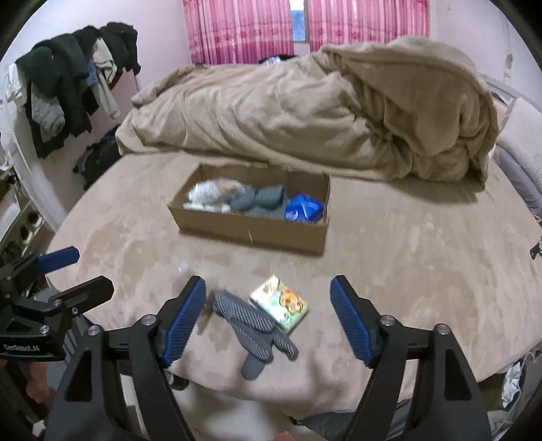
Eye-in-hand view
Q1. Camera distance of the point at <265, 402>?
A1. roughly 18.9 cm

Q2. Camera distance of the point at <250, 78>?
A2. roughly 55.2 cm

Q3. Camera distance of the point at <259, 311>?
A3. roughly 23.0 cm

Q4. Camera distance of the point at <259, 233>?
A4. roughly 30.4 cm

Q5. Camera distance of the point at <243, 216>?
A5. roughly 28.2 cm

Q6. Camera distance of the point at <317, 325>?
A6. roughly 24.1 cm

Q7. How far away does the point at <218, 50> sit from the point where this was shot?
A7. roughly 197.1 cm

